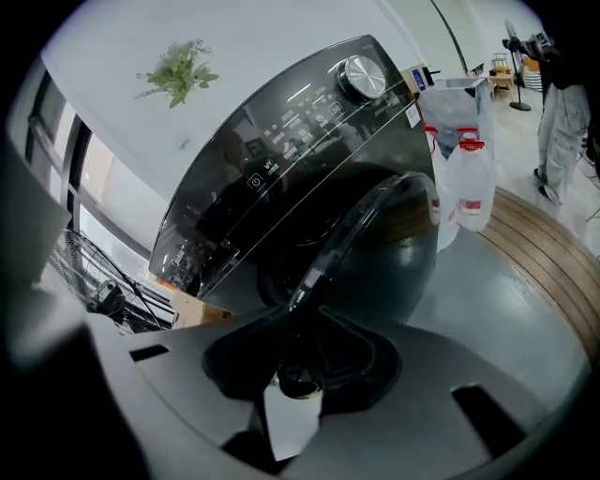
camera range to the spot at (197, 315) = 0.88 m
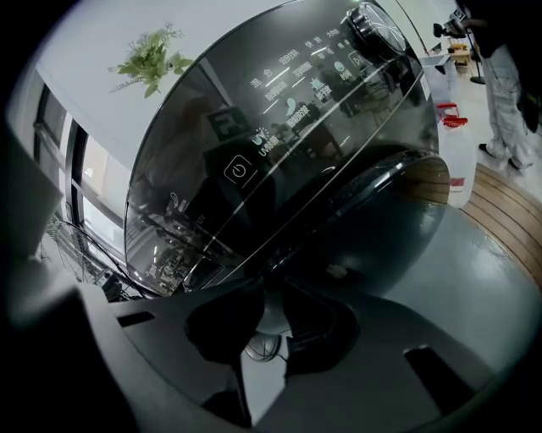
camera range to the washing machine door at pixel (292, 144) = 0.08 m
